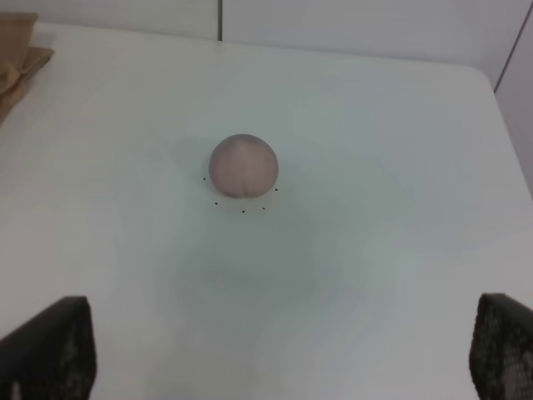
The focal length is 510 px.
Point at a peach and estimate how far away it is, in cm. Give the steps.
Position in the image: (241, 167)
Opposite edges: (209, 166), (277, 166)
Size in pixels = 277 - 209 = 68 px
Actual size: about 6.7 cm
Distance from the camera = focal length * actual size / size in pixels = 510 * 6.7 / 68 = 50.2 cm
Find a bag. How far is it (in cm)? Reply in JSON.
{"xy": [16, 49], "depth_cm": 60.9}
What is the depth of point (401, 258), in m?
0.472
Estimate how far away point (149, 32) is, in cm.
71.6
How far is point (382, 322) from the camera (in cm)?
42.7
